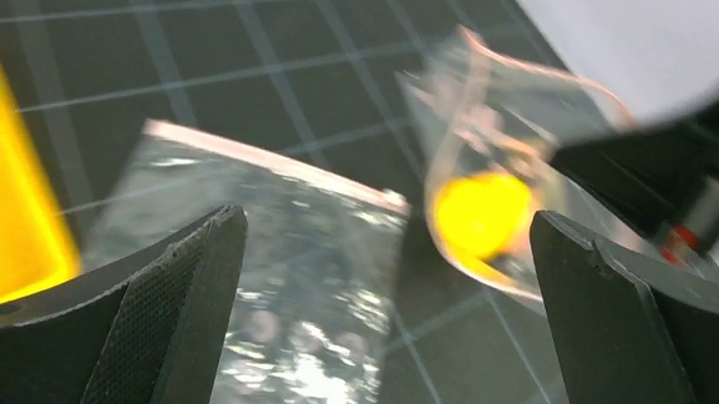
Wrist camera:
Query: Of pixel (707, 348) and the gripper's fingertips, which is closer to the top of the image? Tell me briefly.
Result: The gripper's fingertips are nearer the top of the image than pixel (707, 348).
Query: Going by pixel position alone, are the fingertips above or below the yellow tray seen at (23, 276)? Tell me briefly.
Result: In the photo, the fingertips are above the yellow tray seen at (23, 276).
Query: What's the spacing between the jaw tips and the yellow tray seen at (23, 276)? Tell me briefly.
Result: Measured from the fingertips, the yellow tray is 35.7cm away.
